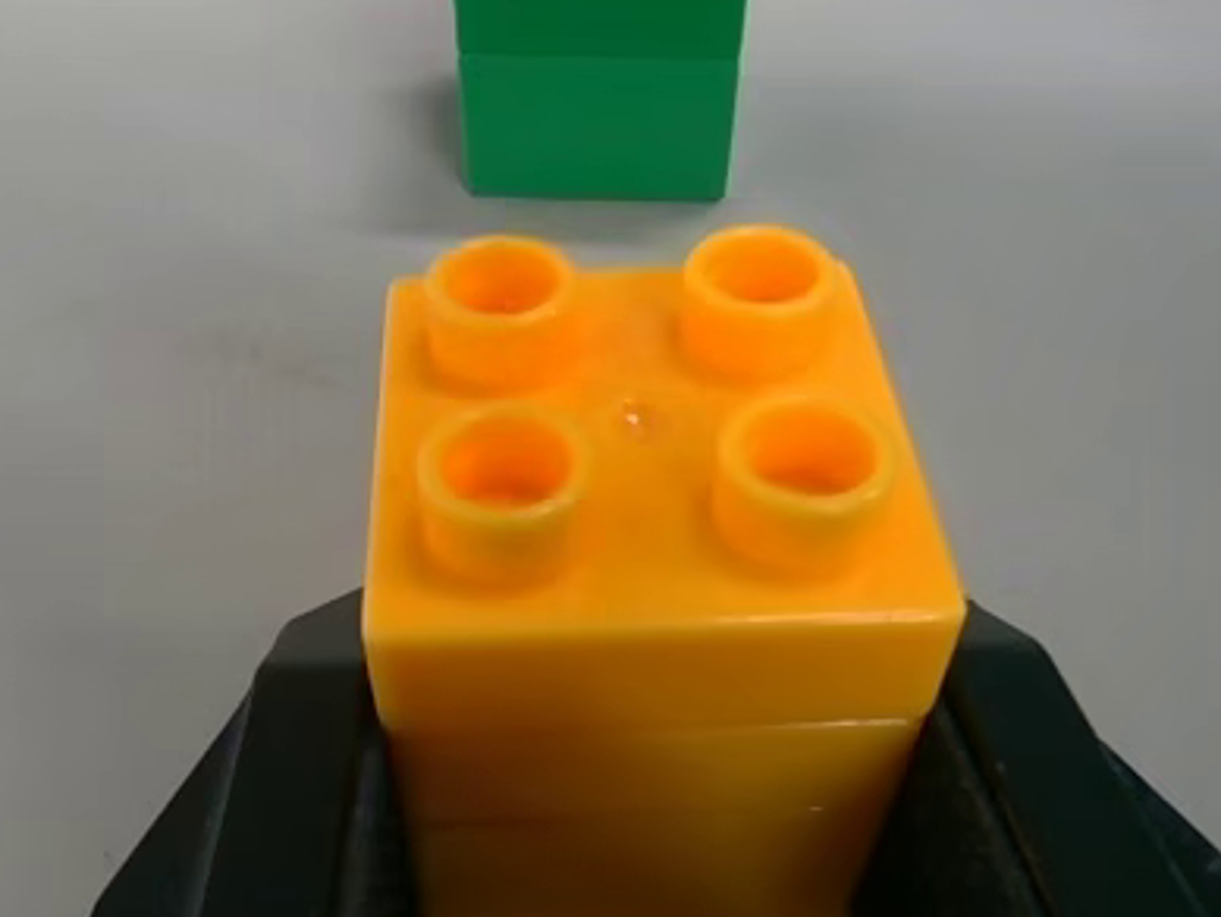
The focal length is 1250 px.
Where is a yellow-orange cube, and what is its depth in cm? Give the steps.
Location: (654, 585)
Edge pixels: (366, 598), (959, 574)
Apparent size = √((959 − 366)² + (598 − 574)²) = 593 px
True size ≈ 3.3 cm
Distance from the camera = focal length × true size / apparent size = 1250 × 3.3 / 593 = 7.0 cm
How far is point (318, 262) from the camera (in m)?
0.149
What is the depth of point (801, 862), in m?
0.083
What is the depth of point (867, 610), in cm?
6.7
